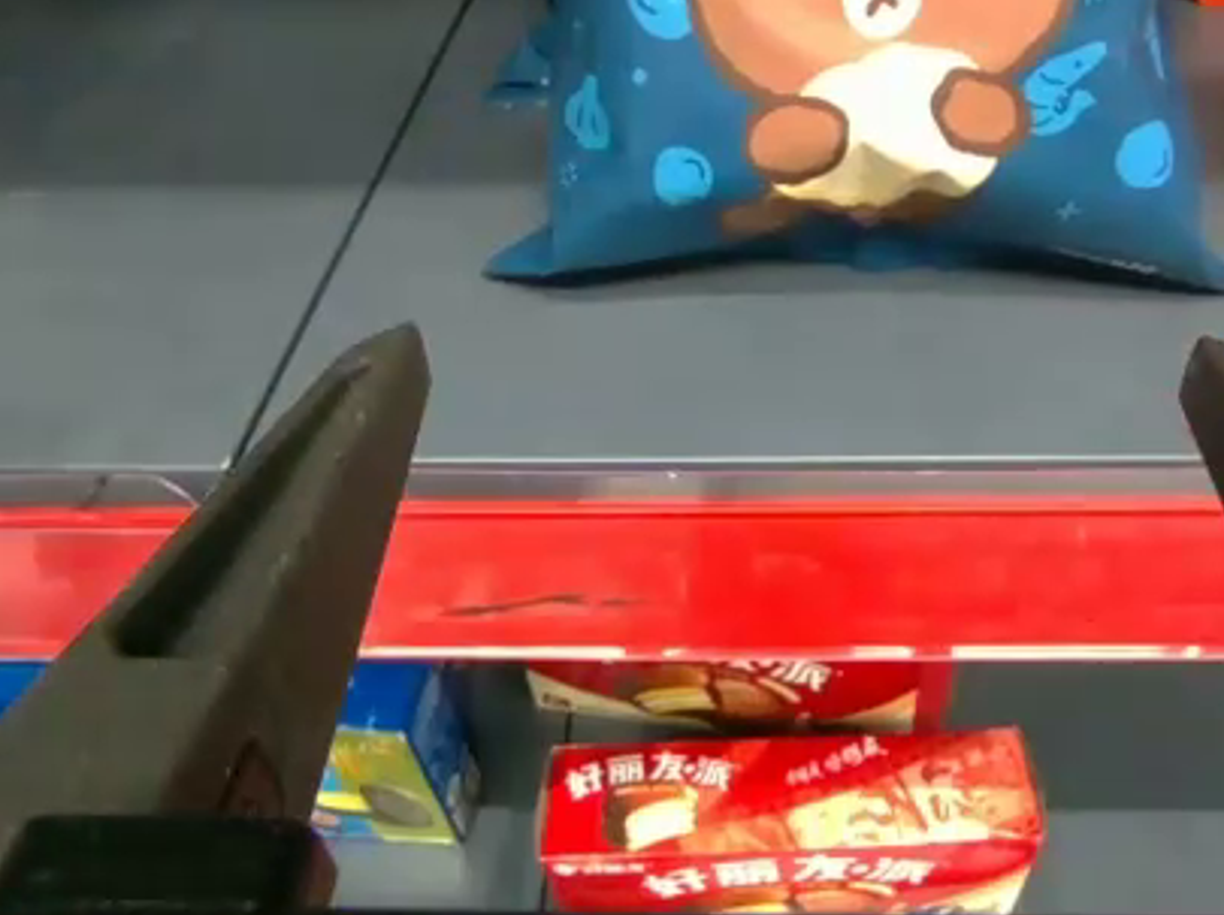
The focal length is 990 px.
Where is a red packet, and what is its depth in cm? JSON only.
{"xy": [793, 801], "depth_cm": 48.8}
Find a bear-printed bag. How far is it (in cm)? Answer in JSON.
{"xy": [871, 58], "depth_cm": 22.6}
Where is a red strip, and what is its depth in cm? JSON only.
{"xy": [808, 575], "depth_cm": 23.3}
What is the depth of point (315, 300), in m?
0.279
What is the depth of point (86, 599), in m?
0.234
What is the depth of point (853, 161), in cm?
23.5
